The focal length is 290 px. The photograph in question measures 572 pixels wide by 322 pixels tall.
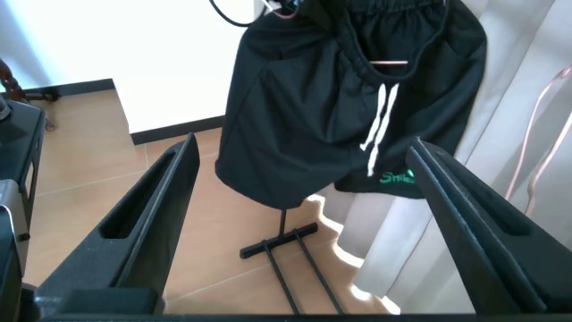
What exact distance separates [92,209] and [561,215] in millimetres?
1763

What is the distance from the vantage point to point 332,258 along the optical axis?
140.9cm

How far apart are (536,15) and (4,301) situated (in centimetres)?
90.1

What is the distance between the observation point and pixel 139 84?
1733 mm

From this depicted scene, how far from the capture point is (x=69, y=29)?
1.892m

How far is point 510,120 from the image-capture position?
0.607m

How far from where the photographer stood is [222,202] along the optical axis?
5.305 feet

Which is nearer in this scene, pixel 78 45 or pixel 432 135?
pixel 432 135

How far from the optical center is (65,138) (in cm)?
182.0

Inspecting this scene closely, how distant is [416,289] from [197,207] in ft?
3.681

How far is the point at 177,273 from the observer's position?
1.280 m

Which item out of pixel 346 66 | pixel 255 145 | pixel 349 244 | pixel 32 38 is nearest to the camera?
pixel 346 66

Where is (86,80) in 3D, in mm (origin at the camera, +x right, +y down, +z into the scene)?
(-1505, -624, 2134)

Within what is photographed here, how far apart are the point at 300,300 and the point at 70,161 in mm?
1532

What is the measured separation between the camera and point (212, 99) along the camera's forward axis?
204.6 centimetres

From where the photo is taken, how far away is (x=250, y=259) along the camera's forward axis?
137.3 centimetres

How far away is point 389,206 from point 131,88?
1601mm

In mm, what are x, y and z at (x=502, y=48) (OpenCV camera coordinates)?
(434, -226, 560)

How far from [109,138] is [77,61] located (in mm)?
695

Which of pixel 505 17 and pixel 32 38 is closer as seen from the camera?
pixel 505 17

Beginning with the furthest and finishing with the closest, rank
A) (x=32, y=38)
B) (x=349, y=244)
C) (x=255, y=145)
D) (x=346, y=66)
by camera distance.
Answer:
(x=32, y=38)
(x=349, y=244)
(x=255, y=145)
(x=346, y=66)

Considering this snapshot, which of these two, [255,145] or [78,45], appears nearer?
[255,145]

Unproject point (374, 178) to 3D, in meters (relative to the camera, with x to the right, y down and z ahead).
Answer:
(0.209, 0.037, 0.663)
